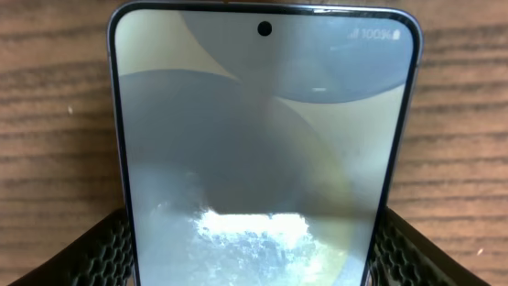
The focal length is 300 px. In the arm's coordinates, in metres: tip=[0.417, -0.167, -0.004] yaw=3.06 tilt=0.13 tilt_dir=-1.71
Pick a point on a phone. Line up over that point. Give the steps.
Phone: pixel (262, 88)
Going straight down, the gripper lands at: (240, 226)
Offset right in the picture ~ 0.005 m
Offset up in the picture ~ 0.047 m
Picture right, in the arm's axes = (cos(yaw), sin(yaw)) = (cos(3.06), sin(3.06)) = (-0.997, 0.082)
Picture up, in the arm's axes = (-sin(yaw), cos(yaw)) = (-0.082, -0.997)
Move = offset right * picture right + offset up * picture up = 0.005 * (-0.997, 0.082) + 0.047 * (-0.082, -0.997) = (-0.009, -0.046) m
Target = tip + move = (0.417, -0.167) + (-0.009, -0.046) = (0.408, -0.213) m
Length of the move = sqrt((-0.009)**2 + (-0.046)**2) = 0.047 m
Lined up to begin with (within 0.02 m)? 0.047 >= 0.02, so no
